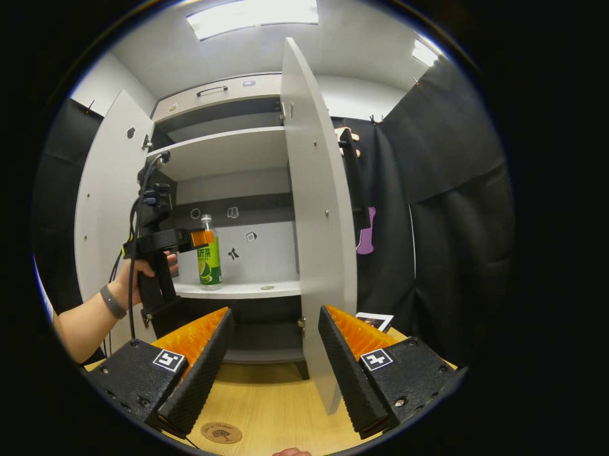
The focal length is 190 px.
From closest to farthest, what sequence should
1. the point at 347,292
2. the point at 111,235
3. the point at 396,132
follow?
the point at 347,292 < the point at 111,235 < the point at 396,132

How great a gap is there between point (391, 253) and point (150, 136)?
4.265 feet

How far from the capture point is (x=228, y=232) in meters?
0.716

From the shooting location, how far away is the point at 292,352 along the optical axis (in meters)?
0.403

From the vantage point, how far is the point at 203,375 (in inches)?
2.18

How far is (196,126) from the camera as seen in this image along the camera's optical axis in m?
0.557

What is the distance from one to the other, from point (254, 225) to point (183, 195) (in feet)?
1.200

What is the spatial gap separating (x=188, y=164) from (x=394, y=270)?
3.825 ft

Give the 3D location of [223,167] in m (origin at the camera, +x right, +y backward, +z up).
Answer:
(-0.305, -0.673, 0.279)

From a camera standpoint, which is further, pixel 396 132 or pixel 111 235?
pixel 396 132

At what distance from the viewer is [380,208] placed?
1.013m

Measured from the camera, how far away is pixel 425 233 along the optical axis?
0.942m

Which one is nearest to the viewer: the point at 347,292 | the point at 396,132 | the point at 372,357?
the point at 372,357

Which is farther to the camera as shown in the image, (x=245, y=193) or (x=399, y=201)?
(x=399, y=201)

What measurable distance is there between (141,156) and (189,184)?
314mm

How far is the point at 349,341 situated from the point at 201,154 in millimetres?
673

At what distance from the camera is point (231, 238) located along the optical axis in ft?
2.345

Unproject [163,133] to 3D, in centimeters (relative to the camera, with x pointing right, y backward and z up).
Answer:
(-53.6, -51.3, 46.9)

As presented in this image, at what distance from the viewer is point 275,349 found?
1.383ft

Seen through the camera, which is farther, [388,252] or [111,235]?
[388,252]

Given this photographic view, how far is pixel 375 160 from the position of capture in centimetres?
106.8

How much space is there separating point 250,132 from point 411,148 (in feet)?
3.246

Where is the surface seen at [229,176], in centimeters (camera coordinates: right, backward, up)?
(-30.3, -73.2, 25.2)
